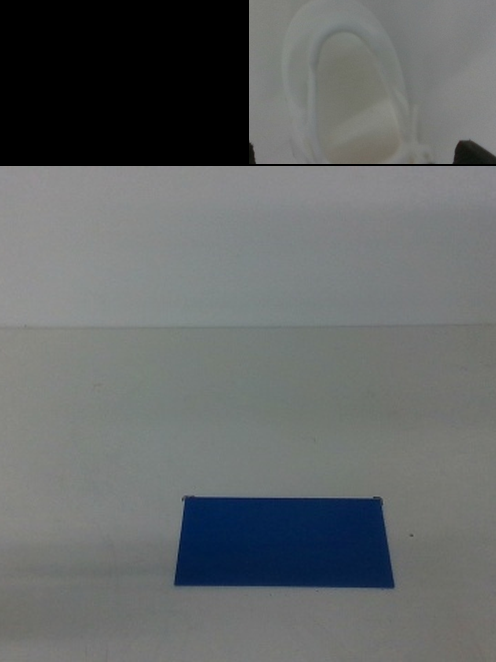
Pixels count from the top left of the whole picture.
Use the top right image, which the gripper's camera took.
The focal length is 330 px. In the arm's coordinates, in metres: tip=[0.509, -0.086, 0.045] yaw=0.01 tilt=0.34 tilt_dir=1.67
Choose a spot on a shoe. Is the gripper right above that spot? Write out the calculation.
Shoe: at (347, 92)
Going straight down, the gripper lands at: (353, 142)
Error right in the image ≈ -0.003 m
Error up in the image ≈ 0.024 m
Image right, in the arm's axes = (cos(yaw), sin(yaw)) = (cos(0.01), sin(0.01)) = (1.000, 0.010)
Image up, in the arm's axes = (-sin(yaw), cos(yaw)) = (-0.010, 1.000)
Move = error right · image right + error up · image up = -0.003 · (1.000, 0.010) + 0.024 · (-0.010, 1.000) = (-0.003, 0.024) m
New position = tip + move = (0.509, -0.086) + (-0.003, 0.024) = (0.506, -0.062) m
Length of the move = √((-0.003)² + 0.024²) = 0.024 m
Lined up (within 0.02 m)? 0.024 ≥ 0.02, so no
